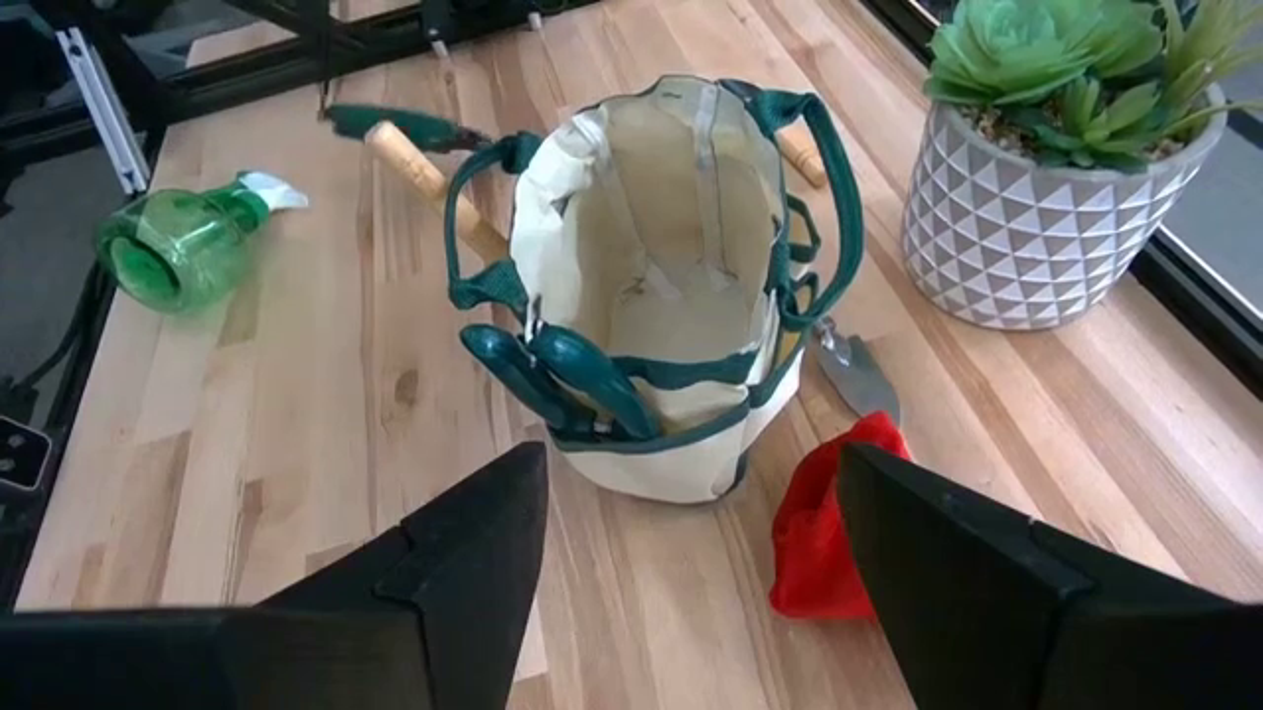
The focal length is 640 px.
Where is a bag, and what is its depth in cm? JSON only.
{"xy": [660, 288], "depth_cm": 45.2}
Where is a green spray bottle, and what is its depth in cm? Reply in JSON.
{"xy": [172, 239], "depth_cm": 45.3}
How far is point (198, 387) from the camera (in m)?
0.46
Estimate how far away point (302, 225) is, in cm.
54.8
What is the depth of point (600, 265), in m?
0.41
